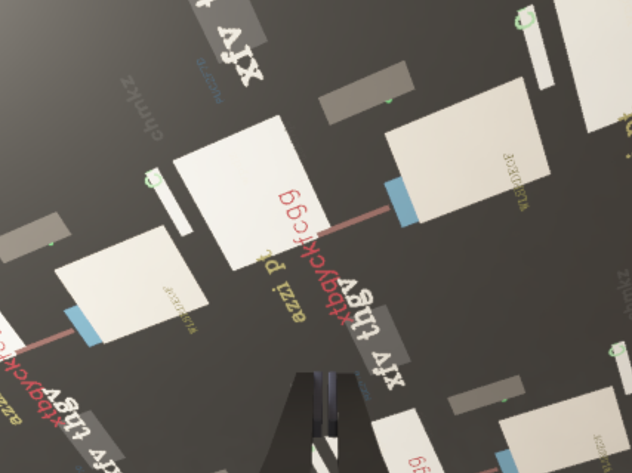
<question>How much distance separates the camera from the surface at column 610, row 287? [mm] Reply in plain English.</question>
<answer>The distance from the camera to the surface at column 610, row 287 is 455 millimetres.</answer>
<question>Is the surface at column 253, row 93 nearer to the camera than the surface at column 62, row 336, or the other way round? Reply in plain English.</question>
<answer>Of the two, the surface at column 62, row 336 and the surface at column 253, row 93, the one nearest the camera is the surface at column 253, row 93.</answer>
<question>Roughly how far is the surface at column 449, row 445 from the surface at column 276, row 163 in the actual scene? [mm] Reply in plain English.</question>
<answer>As the crow flies, the surface at column 449, row 445 to the surface at column 276, row 163 is 259 millimetres.</answer>
<question>Could you tell me how far apart the surface at column 410, row 262 and the surface at column 572, row 272 really are? [mm] Reply in plain English.</question>
<answer>distance from the surface at column 410, row 262 to the surface at column 572, row 272 is roughly 108 millimetres</answer>
<question>Range to the surface at column 410, row 262? [mm] Reply in plain English.</question>
<answer>The depth of the surface at column 410, row 262 is 452 millimetres.</answer>
<question>Please report the distance between the lens and the surface at column 276, row 163. [mm] Reply in plain English.</question>
<answer>The surface at column 276, row 163 appears at a camera distance of 426 millimetres.</answer>
<question>From this vantage point, how far off is the surface at column 449, row 445? [mm] Reply in plain English.</question>
<answer>The surface at column 449, row 445 has a depth from the camera of 515 millimetres.</answer>
<question>Would you say the surface at column 572, row 272 lies more than 180 millimetres from where the camera is?</question>
<answer>Yes.</answer>
